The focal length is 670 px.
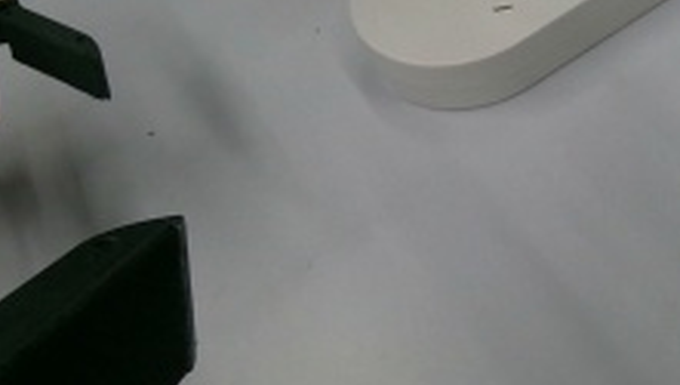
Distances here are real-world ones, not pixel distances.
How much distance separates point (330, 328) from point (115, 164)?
0.151 meters

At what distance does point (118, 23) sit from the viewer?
40.6 cm

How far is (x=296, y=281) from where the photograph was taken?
27.2 cm

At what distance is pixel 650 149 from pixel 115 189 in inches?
9.57

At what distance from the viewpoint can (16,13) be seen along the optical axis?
0.263 metres

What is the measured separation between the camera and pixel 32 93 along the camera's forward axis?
39.9cm

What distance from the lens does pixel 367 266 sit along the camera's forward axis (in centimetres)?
26.3

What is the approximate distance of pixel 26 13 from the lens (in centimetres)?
26.4

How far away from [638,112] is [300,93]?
0.156m

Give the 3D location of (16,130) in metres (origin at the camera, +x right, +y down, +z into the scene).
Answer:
(-0.170, -0.033, 0.385)

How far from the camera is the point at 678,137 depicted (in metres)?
0.242

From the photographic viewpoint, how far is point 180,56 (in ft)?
1.217

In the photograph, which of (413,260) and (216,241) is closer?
(413,260)

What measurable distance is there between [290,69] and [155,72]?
0.081m

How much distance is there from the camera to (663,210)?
0.230 m

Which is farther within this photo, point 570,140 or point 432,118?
point 432,118

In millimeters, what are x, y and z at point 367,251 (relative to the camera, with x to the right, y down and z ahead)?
(12, 23, 267)

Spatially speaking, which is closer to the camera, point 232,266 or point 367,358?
point 367,358

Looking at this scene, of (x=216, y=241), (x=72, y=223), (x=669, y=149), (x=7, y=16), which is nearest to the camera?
(x=669, y=149)

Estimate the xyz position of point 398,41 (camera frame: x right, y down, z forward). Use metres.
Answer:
(0.025, -0.063, 0.280)

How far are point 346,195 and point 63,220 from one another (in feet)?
0.468

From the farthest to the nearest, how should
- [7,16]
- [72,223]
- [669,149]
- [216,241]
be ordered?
[72,223] → [216,241] → [7,16] → [669,149]

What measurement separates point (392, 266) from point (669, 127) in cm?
12.1
